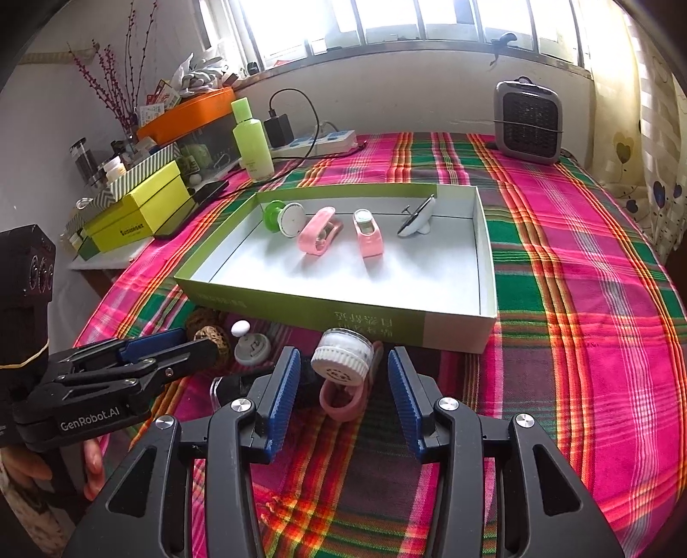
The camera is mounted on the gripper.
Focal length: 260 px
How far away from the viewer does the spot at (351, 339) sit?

approximately 12.1 cm

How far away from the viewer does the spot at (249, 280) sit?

approximately 23.0 cm

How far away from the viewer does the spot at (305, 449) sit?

approximately 12.3 cm

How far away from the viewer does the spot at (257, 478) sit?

approximately 11.3 cm

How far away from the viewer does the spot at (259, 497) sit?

approximately 10.5 cm

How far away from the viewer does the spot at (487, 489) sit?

approximately 8.6 cm

